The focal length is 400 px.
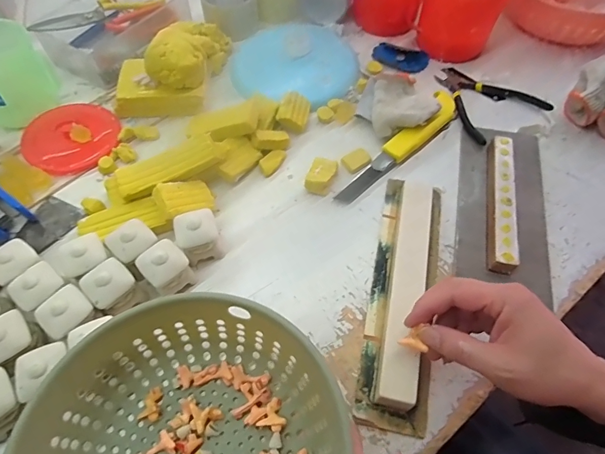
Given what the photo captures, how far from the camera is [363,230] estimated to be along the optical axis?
454 mm

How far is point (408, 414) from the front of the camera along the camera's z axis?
1.144 ft

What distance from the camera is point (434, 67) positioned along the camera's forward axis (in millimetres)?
608

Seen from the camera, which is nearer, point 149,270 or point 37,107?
point 149,270

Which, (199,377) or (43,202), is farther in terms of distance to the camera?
(43,202)

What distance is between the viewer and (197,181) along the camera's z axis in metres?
0.460

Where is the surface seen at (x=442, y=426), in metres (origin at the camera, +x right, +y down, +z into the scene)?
(0.121, 0.173, 0.348)

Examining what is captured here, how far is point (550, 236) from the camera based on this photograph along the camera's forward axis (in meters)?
0.451

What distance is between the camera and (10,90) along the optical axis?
0.540 meters

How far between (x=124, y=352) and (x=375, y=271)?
0.251 meters

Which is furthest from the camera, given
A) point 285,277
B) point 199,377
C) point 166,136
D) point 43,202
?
point 166,136

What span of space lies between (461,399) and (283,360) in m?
0.165

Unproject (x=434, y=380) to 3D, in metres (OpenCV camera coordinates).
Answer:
(0.121, 0.142, 0.369)

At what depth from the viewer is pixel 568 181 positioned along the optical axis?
19.27 inches

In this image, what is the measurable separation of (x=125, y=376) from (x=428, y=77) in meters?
0.547

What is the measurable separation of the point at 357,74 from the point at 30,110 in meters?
0.465

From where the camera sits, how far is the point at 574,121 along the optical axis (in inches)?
21.34

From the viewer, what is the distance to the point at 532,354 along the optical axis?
0.282 meters

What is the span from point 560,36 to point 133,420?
2.489 ft

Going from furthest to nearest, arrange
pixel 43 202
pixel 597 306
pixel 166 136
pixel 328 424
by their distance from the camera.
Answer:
pixel 597 306 > pixel 166 136 > pixel 43 202 > pixel 328 424

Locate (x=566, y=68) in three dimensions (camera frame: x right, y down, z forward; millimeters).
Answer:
(409, -246, 620)

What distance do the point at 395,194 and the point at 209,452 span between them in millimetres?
325
